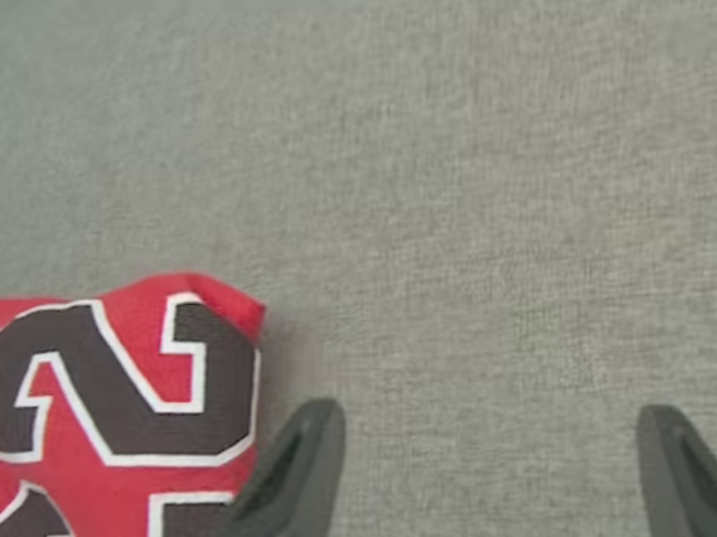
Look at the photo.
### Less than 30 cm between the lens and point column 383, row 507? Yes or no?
yes

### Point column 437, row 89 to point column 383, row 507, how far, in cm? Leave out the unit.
11.4

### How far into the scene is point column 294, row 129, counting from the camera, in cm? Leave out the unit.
23.5

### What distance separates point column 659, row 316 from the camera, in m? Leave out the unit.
0.147

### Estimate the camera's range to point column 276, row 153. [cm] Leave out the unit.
23.5

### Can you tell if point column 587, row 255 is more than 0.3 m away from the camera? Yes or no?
no

